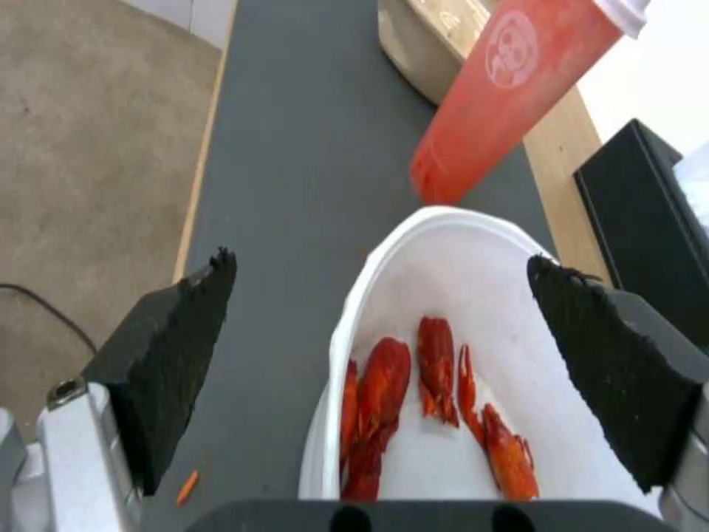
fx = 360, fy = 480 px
Please tell me the depth of point (154, 313) as seen from the camera. (Unit: inches)
3.4
Measure point (659, 403) to point (635, 376), straight line. (Unit: inches)
0.3
From the camera, how far is point (161, 81) in inches?
45.8
